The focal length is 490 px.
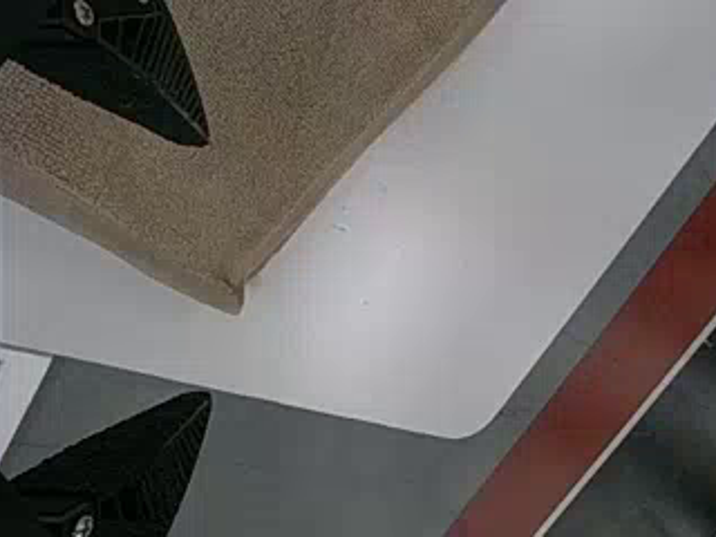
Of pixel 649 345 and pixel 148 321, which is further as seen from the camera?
pixel 649 345

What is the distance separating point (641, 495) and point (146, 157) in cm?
393.3

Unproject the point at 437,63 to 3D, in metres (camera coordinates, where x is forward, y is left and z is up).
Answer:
(0.282, -0.047, 0.121)

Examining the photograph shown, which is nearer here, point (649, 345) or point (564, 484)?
point (649, 345)

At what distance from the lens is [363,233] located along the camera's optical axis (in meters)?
0.322

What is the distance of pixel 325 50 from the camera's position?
0.256m

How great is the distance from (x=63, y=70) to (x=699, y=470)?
179.79 inches

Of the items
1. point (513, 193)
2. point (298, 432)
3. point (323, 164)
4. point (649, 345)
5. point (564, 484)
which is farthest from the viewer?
point (564, 484)

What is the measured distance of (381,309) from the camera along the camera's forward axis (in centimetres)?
35.8

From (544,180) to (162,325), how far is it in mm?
286

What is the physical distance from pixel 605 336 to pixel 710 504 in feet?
11.192

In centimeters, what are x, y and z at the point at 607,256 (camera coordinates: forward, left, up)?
(43.6, -23.5, 1.2)

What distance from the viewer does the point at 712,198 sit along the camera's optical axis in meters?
1.898

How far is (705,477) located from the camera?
361.2 cm

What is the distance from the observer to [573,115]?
0.346 metres

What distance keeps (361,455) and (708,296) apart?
1.904 m

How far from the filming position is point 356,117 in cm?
27.8

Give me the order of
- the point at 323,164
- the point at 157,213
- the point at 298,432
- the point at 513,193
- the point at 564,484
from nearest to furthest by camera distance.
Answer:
the point at 157,213
the point at 323,164
the point at 513,193
the point at 298,432
the point at 564,484

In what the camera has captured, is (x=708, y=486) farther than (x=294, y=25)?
Yes

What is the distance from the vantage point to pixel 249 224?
10.73 inches

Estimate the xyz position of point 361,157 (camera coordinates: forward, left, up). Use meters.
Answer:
(0.296, -0.003, 0.067)

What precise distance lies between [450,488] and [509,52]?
2117 millimetres

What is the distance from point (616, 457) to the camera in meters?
2.695
